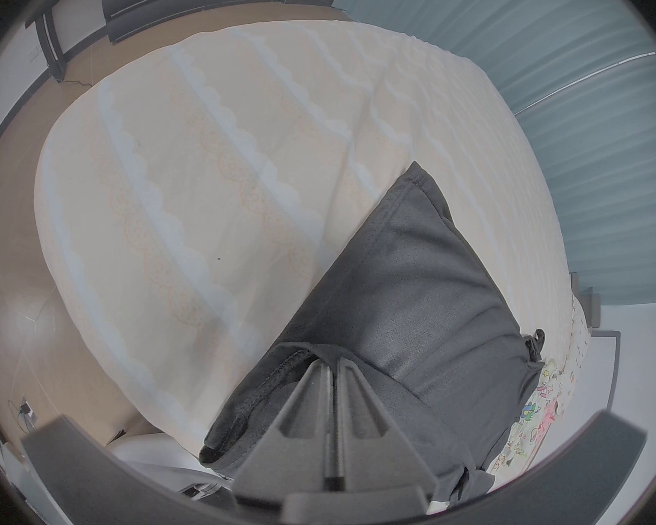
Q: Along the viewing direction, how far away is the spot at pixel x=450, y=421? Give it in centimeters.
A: The camera is 16.3 centimeters from the spot at pixel x=450, y=421.
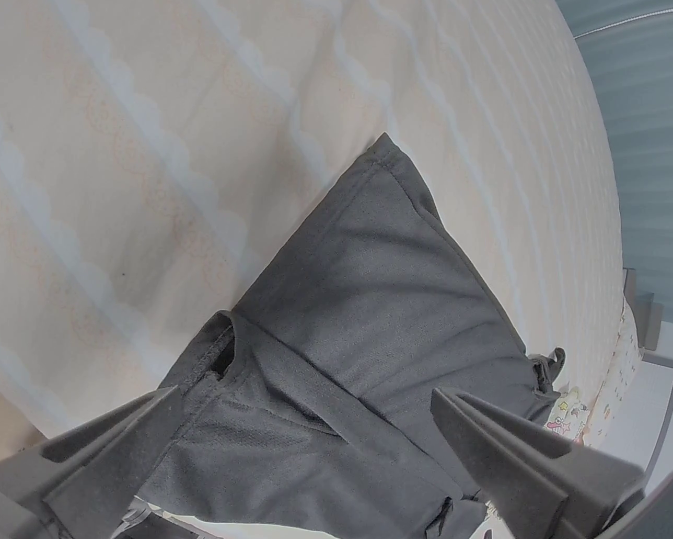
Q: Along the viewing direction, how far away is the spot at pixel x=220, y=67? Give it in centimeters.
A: The camera is 12.8 centimeters from the spot at pixel x=220, y=67.
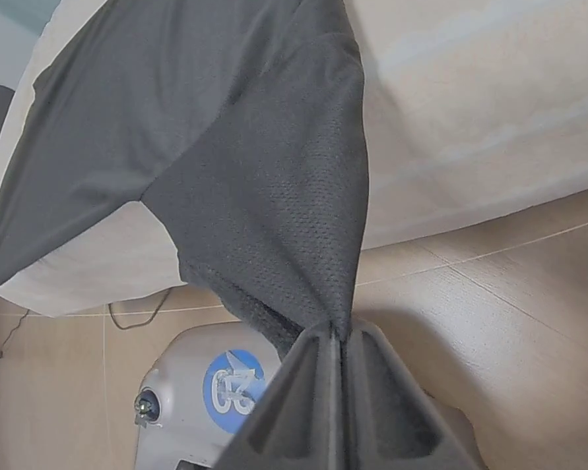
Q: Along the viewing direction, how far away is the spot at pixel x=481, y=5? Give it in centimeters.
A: The camera is 13.6 centimeters from the spot at pixel x=481, y=5.
